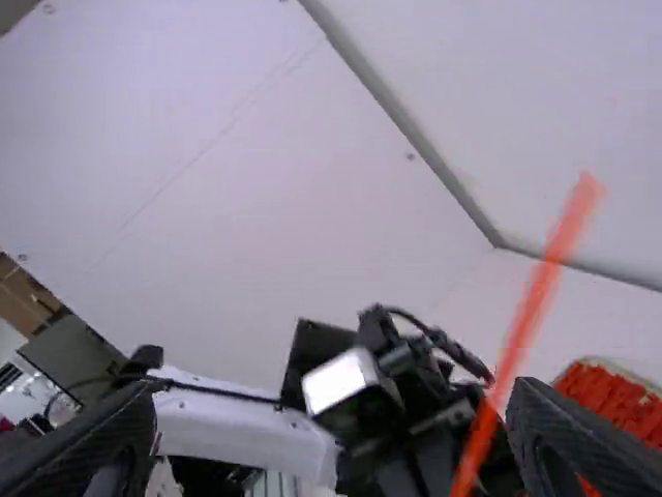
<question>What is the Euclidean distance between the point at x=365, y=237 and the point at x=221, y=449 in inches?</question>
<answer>24.9</answer>
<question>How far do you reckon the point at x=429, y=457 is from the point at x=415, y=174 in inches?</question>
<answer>30.0</answer>
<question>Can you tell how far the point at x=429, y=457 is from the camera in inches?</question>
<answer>8.4</answer>
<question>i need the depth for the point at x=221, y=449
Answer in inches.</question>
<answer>12.9</answer>
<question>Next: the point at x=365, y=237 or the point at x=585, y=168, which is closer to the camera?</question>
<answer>point at x=585, y=168</answer>
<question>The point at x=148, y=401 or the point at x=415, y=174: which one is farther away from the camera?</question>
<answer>point at x=415, y=174</answer>
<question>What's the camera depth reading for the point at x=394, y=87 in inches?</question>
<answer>33.7</answer>
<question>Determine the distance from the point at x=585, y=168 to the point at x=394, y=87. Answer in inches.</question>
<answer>17.2</answer>
